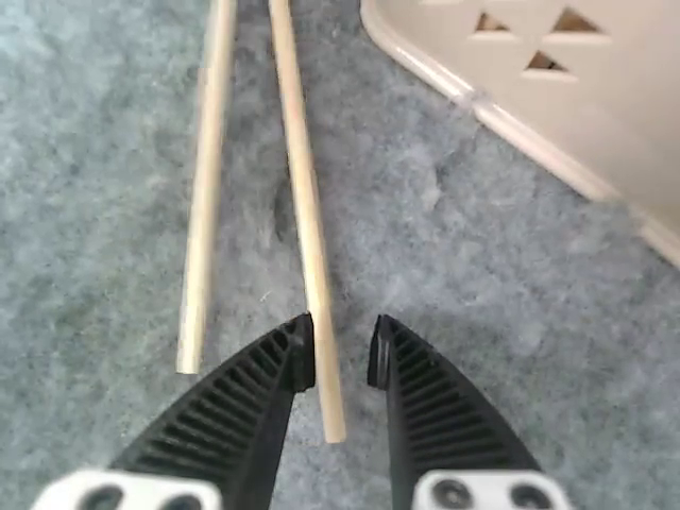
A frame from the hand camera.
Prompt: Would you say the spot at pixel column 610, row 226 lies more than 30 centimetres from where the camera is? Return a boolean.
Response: false

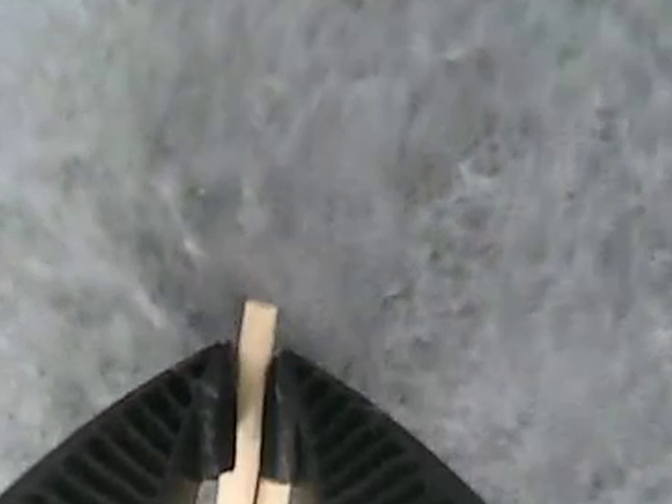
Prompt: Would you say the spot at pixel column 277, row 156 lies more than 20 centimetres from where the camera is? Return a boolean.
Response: false

